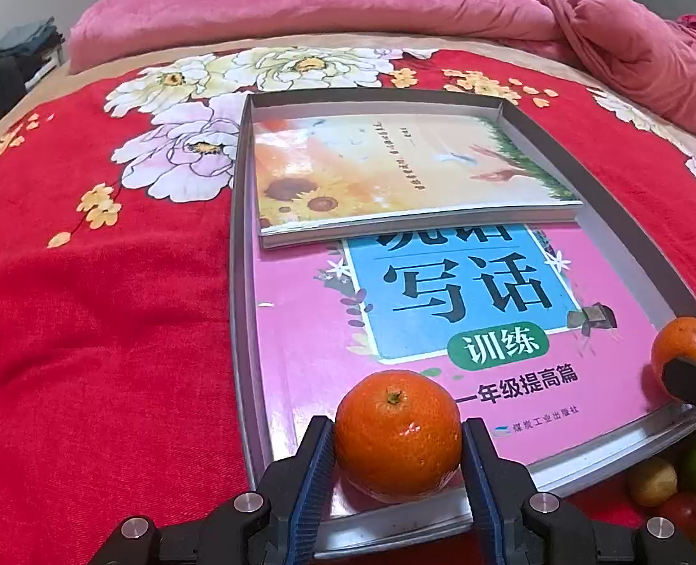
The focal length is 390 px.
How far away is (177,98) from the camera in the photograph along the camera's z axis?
1.042 ft

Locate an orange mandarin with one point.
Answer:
(397, 432)

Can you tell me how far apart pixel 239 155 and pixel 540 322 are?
18.4 centimetres

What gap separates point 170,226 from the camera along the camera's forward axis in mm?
201

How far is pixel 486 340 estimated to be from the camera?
164 mm

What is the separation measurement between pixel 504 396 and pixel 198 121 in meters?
0.296

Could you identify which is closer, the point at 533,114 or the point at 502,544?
the point at 502,544

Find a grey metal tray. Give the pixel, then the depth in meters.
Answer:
[237, 248], 0.161 meters

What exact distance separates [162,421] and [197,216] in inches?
4.59

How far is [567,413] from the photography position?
140mm

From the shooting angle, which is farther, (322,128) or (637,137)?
(637,137)

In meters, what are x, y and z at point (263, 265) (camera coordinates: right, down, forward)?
(-0.042, -0.009, 0.191)

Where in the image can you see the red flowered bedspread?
(58, 337)

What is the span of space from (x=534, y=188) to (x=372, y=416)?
20.4 cm

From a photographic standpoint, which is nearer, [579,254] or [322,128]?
[579,254]

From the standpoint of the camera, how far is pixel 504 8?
1.836 feet

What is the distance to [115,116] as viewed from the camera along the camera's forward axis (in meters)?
0.299

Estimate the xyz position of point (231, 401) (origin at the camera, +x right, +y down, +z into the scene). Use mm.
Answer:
(-47, 45, 146)

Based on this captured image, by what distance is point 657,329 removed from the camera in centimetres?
17.2

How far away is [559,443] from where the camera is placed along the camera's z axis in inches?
5.16
